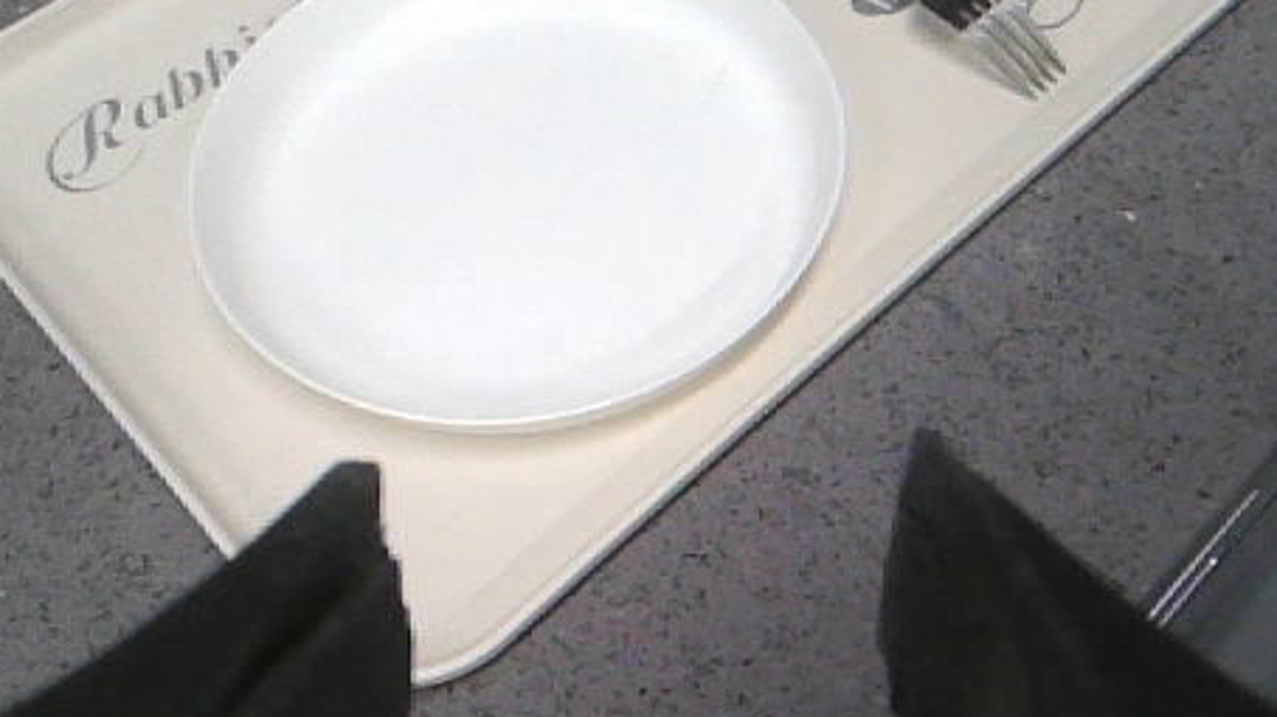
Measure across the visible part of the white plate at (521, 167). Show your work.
Actual size ≈ 18.1 cm
Opposite edges: (192, 177), (839, 177)
Size in pixels = 839 - 192 = 647 px
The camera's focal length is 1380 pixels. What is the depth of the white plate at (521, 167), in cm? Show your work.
Distance = focal length · actual size / size in pixels = 1380 · 18.1 / 647 = 38.6 cm
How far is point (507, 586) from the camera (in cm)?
32.5
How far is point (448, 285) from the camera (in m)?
0.379
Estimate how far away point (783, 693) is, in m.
0.307
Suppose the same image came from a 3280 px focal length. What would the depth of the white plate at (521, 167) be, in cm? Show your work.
Distance = focal length · actual size / size in pixels = 3280 · 18.1 / 647 = 91.8 cm
